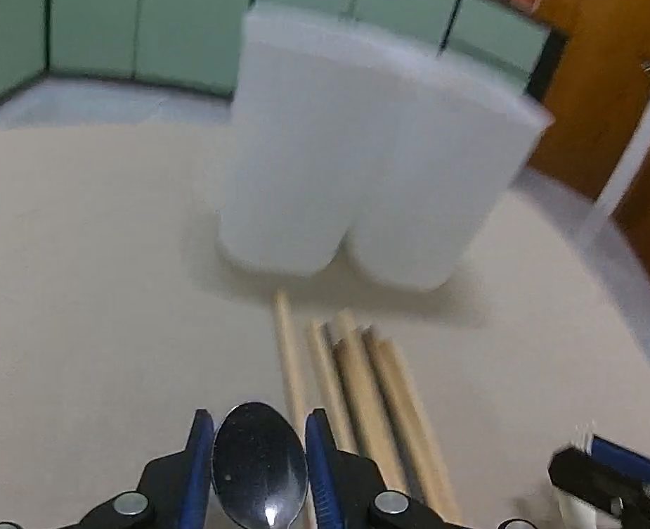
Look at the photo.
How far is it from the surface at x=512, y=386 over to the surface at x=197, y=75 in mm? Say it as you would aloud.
one thousand seven hundred forty-four millimetres
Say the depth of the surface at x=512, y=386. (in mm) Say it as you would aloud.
two hundred fifteen millimetres
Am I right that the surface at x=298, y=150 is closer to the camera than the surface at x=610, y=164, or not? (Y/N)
Y
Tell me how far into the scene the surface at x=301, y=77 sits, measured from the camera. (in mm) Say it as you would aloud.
one hundred fifty-five millimetres
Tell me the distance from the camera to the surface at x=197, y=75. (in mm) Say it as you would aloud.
one thousand six hundred eleven millimetres
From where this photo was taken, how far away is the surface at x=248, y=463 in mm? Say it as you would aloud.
one hundred fifteen millimetres
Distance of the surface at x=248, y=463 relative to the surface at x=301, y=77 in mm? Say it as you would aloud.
one hundred thirty-six millimetres
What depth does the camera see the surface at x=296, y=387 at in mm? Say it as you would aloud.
one hundred seventy-five millimetres
